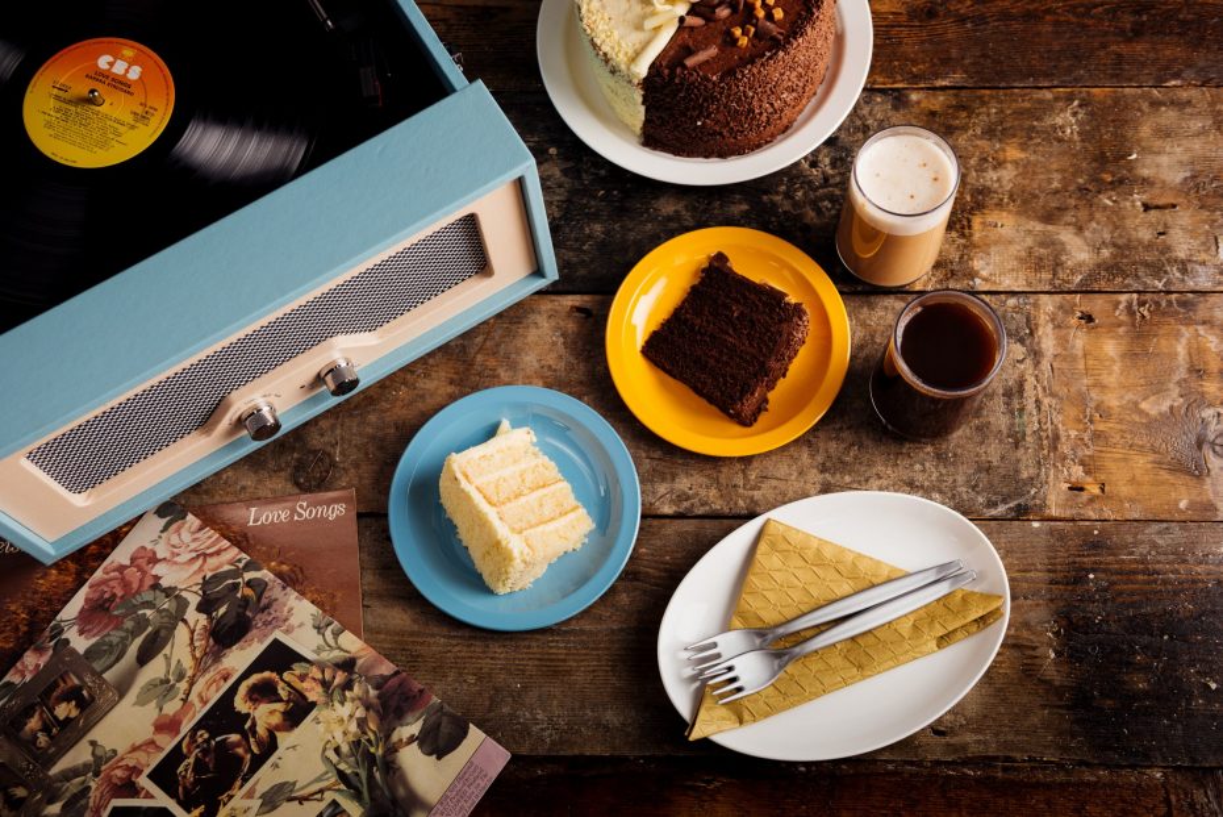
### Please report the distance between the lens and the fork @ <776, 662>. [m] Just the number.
1.089

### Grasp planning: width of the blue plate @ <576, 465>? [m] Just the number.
0.187

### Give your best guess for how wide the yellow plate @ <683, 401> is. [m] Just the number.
0.184

